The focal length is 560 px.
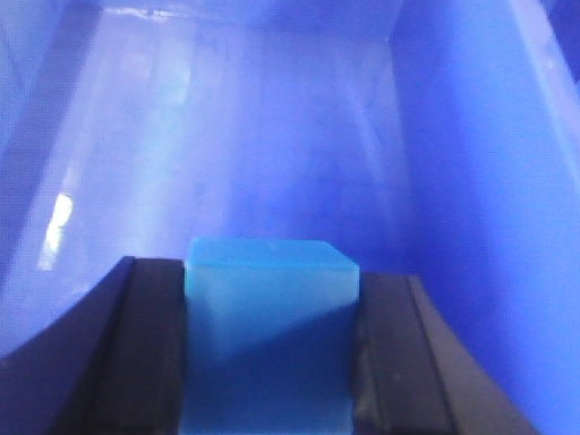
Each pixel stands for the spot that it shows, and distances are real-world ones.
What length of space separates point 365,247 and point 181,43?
0.251 meters

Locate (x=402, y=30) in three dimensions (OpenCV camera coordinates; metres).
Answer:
(0.100, -0.167, 0.498)

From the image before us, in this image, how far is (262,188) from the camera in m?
0.419

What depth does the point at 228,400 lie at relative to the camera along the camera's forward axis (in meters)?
0.107

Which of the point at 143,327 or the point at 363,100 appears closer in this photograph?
the point at 143,327

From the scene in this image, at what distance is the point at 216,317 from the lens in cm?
10.1

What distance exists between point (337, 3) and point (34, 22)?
259 mm

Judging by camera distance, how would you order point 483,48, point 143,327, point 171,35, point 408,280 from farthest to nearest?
1. point 171,35
2. point 483,48
3. point 408,280
4. point 143,327

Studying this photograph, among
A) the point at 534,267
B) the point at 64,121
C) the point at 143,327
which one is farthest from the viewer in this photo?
the point at 64,121

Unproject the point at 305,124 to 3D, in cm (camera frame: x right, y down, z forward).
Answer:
(1.3, -7.8, 46.4)

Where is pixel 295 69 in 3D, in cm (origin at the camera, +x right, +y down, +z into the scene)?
(0.5, -13.4, 50.0)

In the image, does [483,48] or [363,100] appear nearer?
[483,48]

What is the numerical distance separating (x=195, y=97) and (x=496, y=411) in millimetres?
419

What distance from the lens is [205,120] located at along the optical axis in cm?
44.8

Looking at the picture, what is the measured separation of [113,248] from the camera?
371mm

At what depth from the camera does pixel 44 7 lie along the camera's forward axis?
1.466 feet

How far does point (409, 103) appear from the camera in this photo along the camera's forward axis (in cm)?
46.1

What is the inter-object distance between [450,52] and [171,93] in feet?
0.726

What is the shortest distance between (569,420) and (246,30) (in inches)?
16.20

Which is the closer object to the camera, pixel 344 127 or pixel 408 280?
pixel 408 280

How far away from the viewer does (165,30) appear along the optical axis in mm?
502

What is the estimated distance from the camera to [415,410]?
0.075m

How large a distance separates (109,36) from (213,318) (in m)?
0.449
